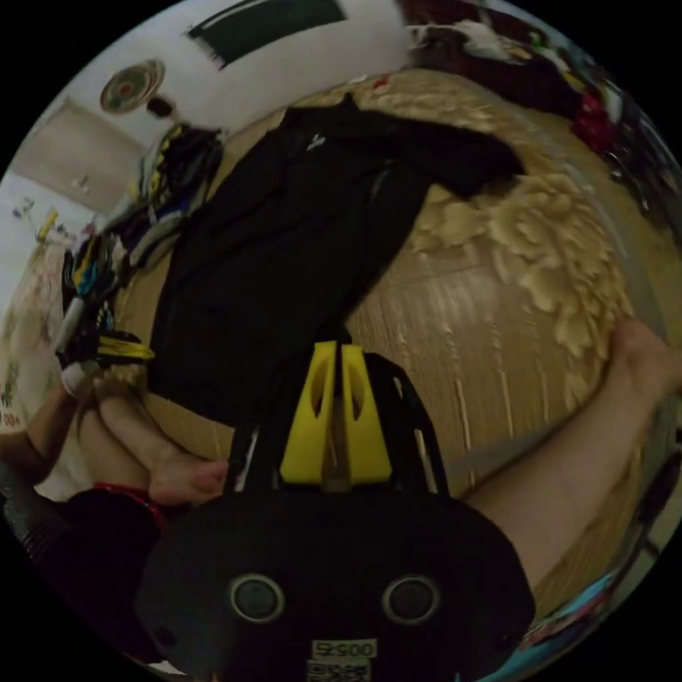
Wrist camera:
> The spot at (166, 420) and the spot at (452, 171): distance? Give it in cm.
About 69.9 cm.
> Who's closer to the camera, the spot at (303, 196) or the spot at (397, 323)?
The spot at (397, 323).
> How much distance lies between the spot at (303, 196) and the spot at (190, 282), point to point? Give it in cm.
About 28.5 cm.
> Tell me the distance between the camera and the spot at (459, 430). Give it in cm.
About 20.2 cm.
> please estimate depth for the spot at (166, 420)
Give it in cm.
About 36.5 cm.
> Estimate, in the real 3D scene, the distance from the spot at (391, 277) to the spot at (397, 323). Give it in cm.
About 5.9 cm.
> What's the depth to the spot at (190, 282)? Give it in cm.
About 38.1 cm.
